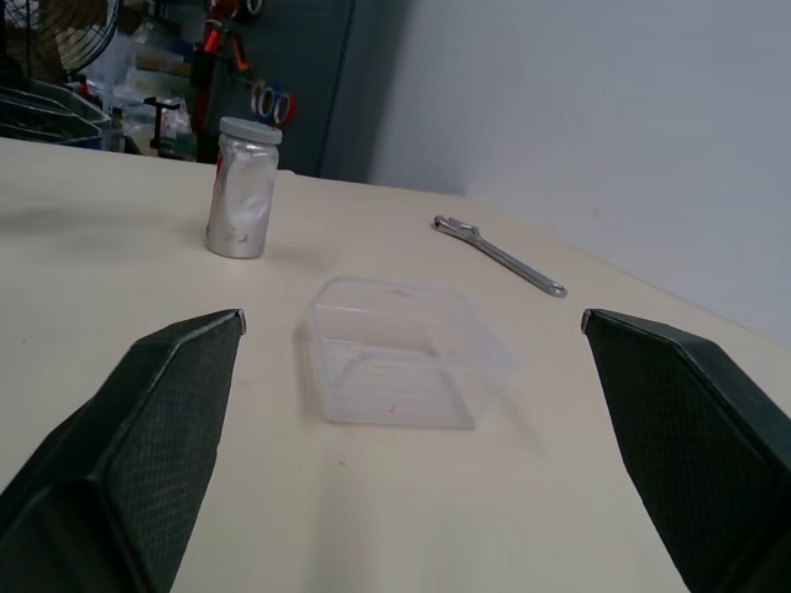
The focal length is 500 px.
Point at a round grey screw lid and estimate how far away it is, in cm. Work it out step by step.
Pixel: (242, 129)
Opposite edges: (220, 121), (280, 139)
Span in the image = sqrt((280 - 220)^2 + (139 - 121)^2) = 63 px
Physical span ≈ 4.6 cm
Depth = focal length * physical span / span in the image = 500 * 4.6 / 63 = 36.5 cm
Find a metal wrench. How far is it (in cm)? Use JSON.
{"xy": [451, 227], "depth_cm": 65.2}
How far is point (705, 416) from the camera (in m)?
0.066
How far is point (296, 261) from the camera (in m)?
0.435
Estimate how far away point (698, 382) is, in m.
0.067
